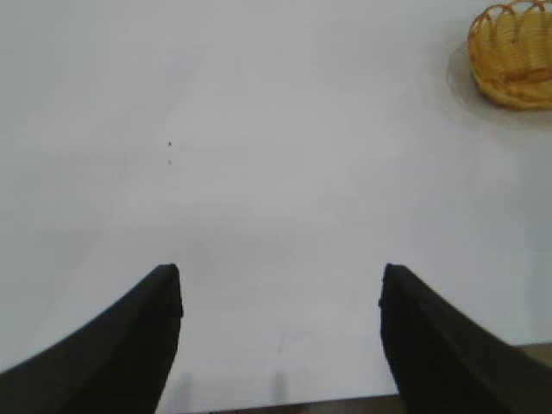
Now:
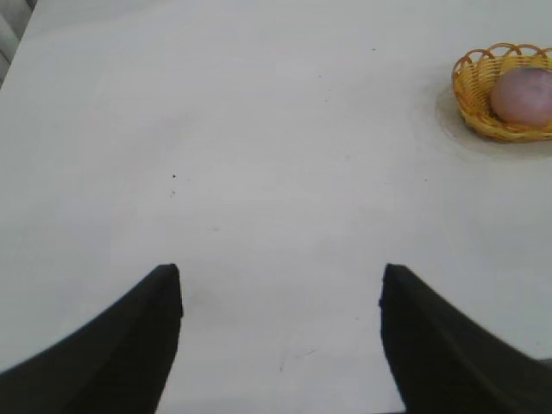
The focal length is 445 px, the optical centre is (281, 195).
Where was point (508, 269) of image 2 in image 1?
[513, 249]
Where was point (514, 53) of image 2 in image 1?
[537, 8]
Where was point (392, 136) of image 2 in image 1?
[399, 102]
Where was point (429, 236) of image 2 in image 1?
[433, 213]
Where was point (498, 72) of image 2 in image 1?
[517, 31]
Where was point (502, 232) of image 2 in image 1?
[509, 209]
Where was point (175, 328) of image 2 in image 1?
on the gripper
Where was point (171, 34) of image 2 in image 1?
out of view
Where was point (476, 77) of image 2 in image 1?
[493, 36]
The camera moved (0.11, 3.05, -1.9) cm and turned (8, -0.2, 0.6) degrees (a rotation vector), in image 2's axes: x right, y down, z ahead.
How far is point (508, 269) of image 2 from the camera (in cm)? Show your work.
In image 1: (513, 249)
Lens distortion: small
Corrected for the turn = (513, 249) rotated by (-8, 0.2, -0.6) degrees = (522, 311)
Parallax in y = 311 - 269 = 42 px
Pixels from centre = 311 - 195 = 116 px
Depth = (focal length * move down - pixels from centre * move ahead) / parallax = (445 * 3.05 - 116 * (-1.9)) / 42 = (1357.25 - (-220.4)) / 42 = 1577.65 / 42 = 37.6 cm
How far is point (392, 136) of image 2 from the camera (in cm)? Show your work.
In image 1: (399, 102)
Lens distortion: small
Corrected for the turn = (399, 102) rotated by (-8, 0.2, -0.6) degrees = (398, 164)
Parallax in y = 164 - 136 = 28 px
Pixels from centre = 164 - 195 = -31 px
Depth = (focal length * move down - pixels from centre * move ahead) / parallax = (445 * 3.05 - (-31) * (-1.9)) / 28 = (1357.25 - 58.9) / 28 = 1298.35 / 28 = 46.4 cm
